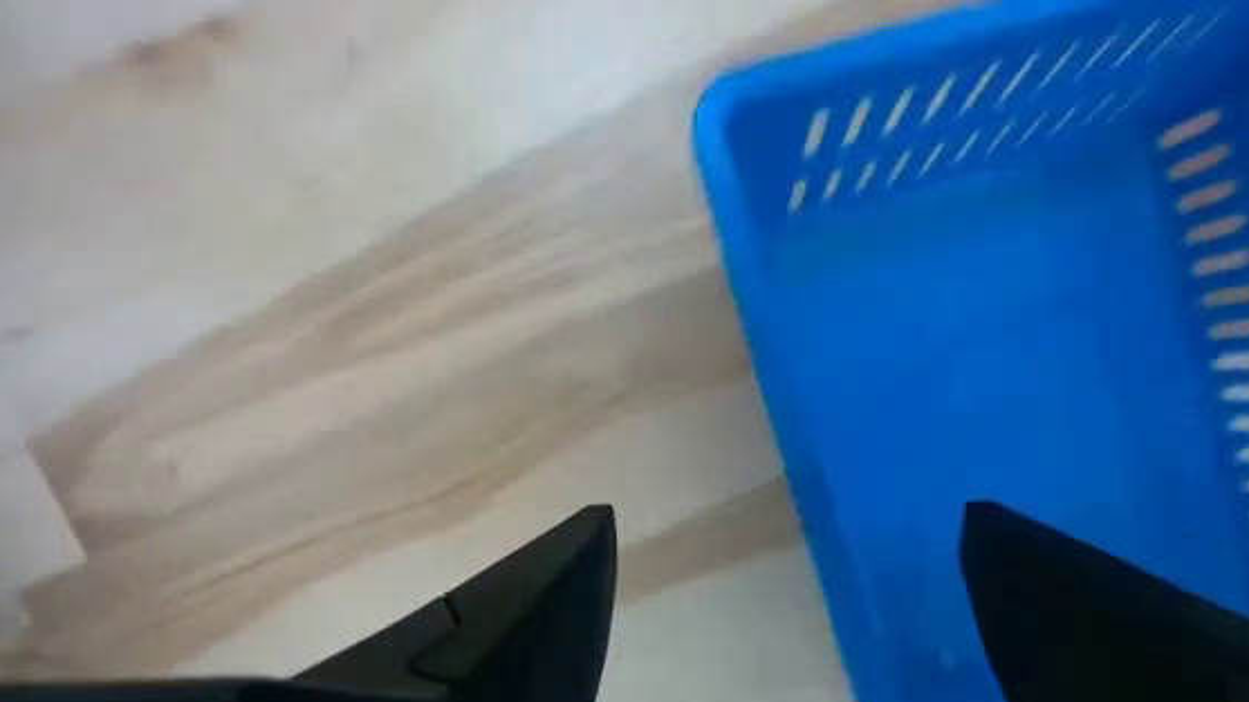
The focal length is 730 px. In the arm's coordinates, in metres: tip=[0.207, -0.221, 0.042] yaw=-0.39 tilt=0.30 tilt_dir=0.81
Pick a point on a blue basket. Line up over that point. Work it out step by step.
Blue basket: pixel (1066, 202)
Where the gripper would land: (742, 481)
Error right in the picture ≈ 0.075 m
Error up in the picture ≈ 0.062 m
Picture right, in the arm's axes = (cos(yaw), sin(yaw)) = (cos(-0.39), sin(-0.39)) = (0.925, -0.380)
Picture up, in the arm's axes = (-sin(yaw), cos(yaw)) = (0.380, 0.925)
Move = error right * picture right + error up * picture up = 0.075 * (0.925, -0.380) + 0.062 * (0.380, 0.925) = (0.093, 0.029) m
Target = tip + move = (0.207, -0.221) + (0.093, 0.029) = (0.300, -0.192) m
Length of the move = sqrt(0.093^2 + 0.029^2) = 0.097 m
Lined up already (within 0.02 m)? 0.097 >= 0.02, so no
